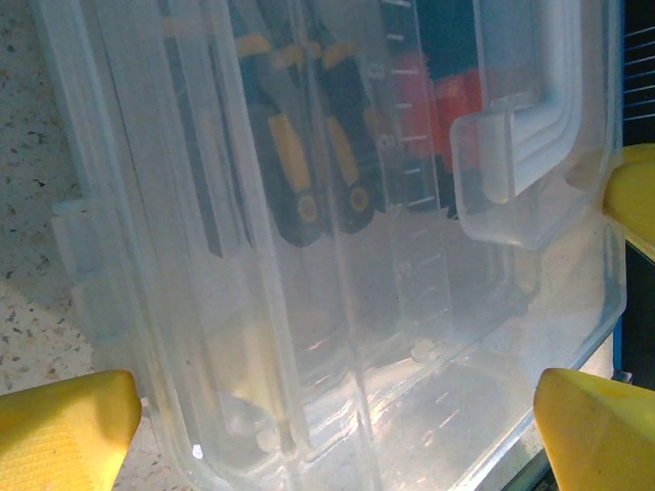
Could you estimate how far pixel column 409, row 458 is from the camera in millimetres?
Around 262 mm
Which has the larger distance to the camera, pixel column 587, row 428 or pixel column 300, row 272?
Pixel column 300, row 272
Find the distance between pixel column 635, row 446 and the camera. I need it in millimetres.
Around 63 mm
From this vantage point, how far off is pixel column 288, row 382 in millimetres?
Around 198 mm
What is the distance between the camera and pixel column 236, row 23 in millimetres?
Around 175 mm
